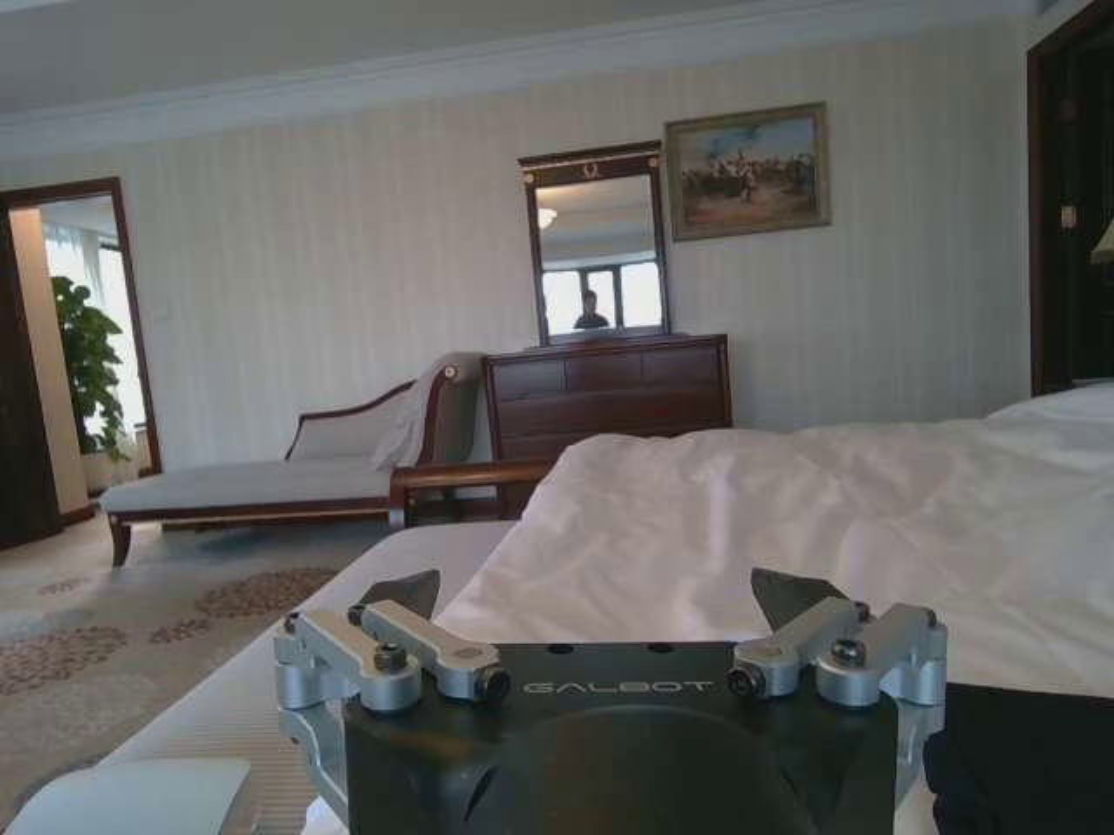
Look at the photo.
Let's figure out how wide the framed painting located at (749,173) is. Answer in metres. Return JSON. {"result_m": 0.80}
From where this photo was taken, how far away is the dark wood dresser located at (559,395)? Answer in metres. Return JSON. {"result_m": 3.30}
